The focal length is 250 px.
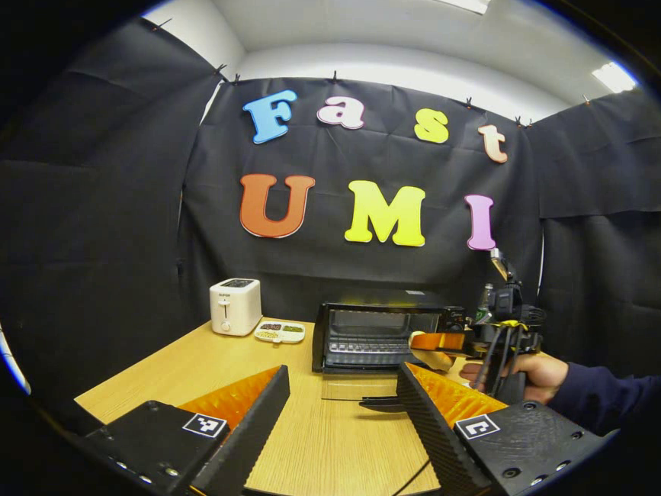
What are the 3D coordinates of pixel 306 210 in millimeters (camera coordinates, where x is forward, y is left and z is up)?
(941, 94, 168)

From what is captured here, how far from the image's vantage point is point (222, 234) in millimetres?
907

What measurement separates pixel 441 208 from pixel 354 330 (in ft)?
2.271

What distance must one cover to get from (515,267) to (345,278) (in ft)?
2.631

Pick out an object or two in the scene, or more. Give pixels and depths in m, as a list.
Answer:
- oven (383, 336): 0.593 m
- snack tray (280, 332): 0.643 m
- white toaster (234, 307): 0.603 m

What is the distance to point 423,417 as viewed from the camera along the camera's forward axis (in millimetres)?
81

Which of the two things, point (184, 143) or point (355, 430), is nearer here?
point (355, 430)

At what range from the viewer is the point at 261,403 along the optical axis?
3.53 inches

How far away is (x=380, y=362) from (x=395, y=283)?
1.599 feet

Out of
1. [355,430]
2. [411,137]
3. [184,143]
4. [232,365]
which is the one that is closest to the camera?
[355,430]

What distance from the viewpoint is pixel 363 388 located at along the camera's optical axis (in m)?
0.408

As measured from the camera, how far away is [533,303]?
867 mm

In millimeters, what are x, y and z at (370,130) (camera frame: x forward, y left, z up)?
(991, -173, 615)

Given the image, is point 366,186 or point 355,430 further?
point 366,186

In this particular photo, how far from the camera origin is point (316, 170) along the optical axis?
0.966m

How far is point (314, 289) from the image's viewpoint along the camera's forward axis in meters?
0.903

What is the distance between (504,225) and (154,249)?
149.0 cm

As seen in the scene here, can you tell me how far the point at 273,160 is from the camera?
3.149 ft
